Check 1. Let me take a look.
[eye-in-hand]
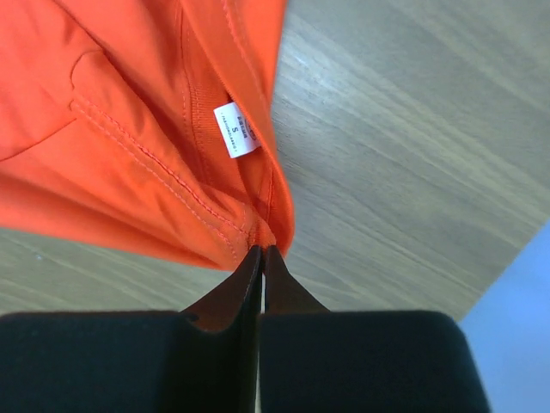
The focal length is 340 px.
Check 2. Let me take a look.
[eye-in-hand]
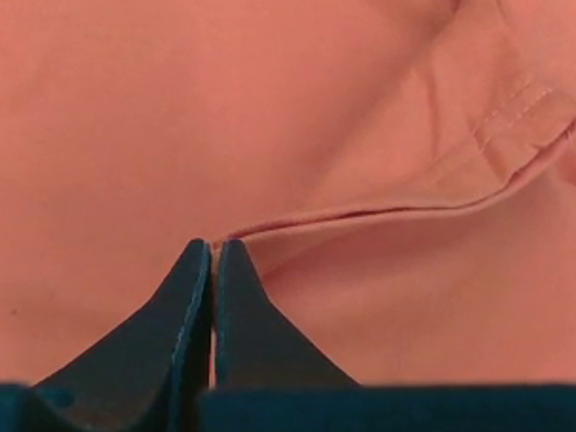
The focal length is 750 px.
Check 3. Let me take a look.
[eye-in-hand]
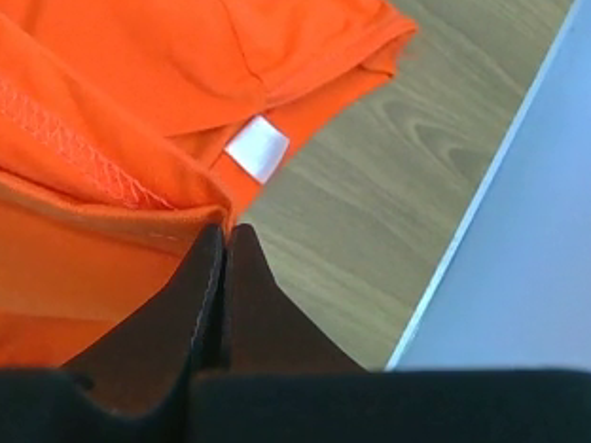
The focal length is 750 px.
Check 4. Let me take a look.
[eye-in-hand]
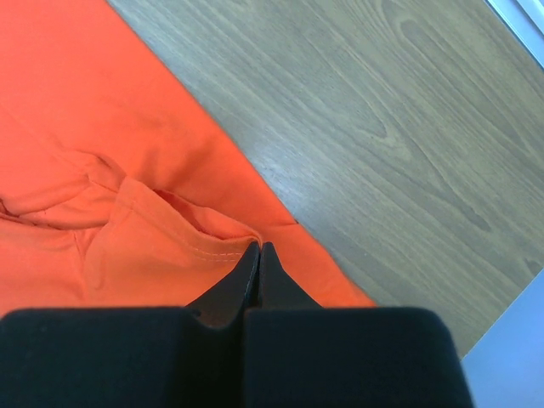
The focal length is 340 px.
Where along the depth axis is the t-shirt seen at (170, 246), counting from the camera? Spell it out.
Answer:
ten inches
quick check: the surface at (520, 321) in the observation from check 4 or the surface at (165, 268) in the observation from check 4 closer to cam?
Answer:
the surface at (165, 268) in the observation from check 4
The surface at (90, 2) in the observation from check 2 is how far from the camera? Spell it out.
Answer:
twelve inches
